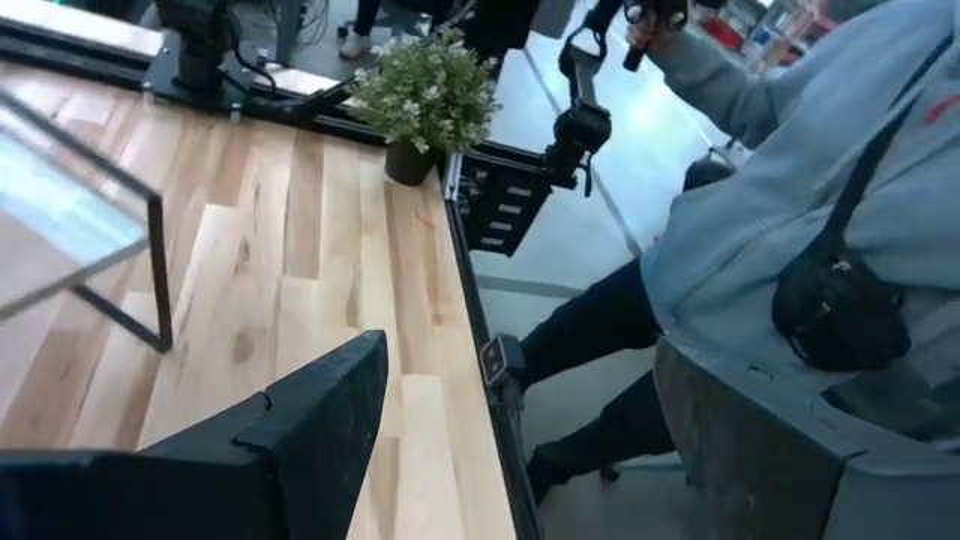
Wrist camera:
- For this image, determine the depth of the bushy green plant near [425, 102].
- Approx. 611 mm
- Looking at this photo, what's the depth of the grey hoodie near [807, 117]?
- Approx. 614 mm
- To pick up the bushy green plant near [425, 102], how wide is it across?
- Approx. 188 mm
